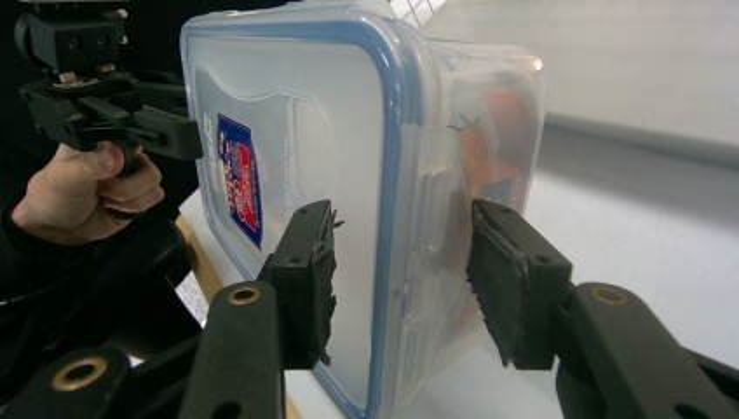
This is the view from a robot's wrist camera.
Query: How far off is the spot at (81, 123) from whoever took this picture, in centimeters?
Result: around 21.3 centimeters
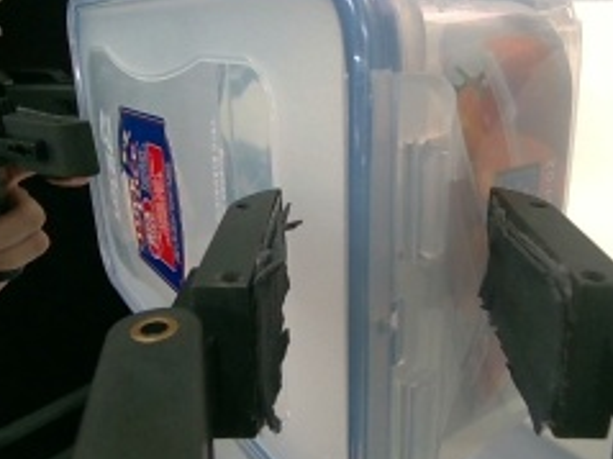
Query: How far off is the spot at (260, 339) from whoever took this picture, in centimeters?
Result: around 7.6 centimeters
